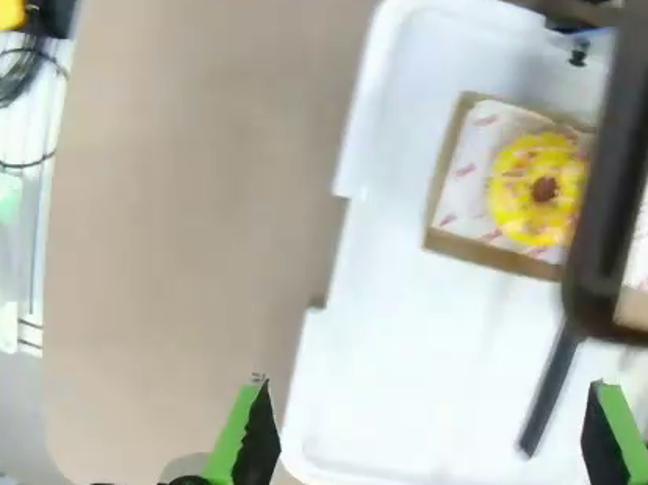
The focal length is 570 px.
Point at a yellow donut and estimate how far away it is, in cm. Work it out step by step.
Location: (539, 172)
Endpoints: (522, 243), (548, 131)
Apparent size = √((548 - 522)² + (243 - 131)²) = 115 px
Actual size ≈ 9.2 cm
Depth = focal length × actual size / apparent size = 570 × 9.2 / 115 = 45.6 cm
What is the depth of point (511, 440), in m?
0.537
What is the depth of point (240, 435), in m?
0.122
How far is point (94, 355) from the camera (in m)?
0.491
